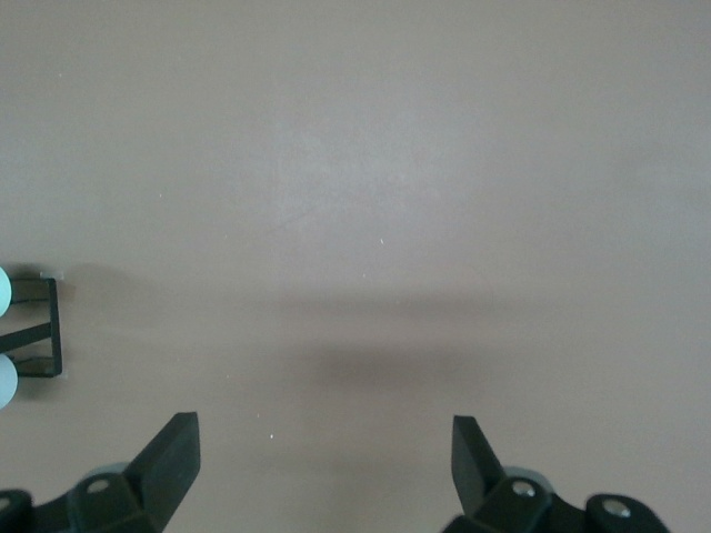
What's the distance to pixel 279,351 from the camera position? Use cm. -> About 56.1 centimetres.
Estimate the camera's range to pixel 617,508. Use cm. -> About 9.5 centimetres.
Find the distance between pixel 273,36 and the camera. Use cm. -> The camera is 51.9 centimetres from pixel 273,36.
